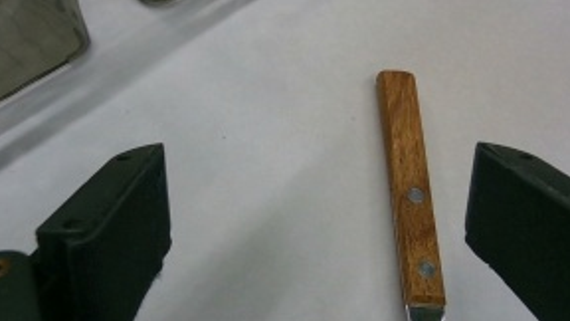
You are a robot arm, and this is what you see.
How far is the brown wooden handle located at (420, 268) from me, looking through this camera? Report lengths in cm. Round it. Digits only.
14

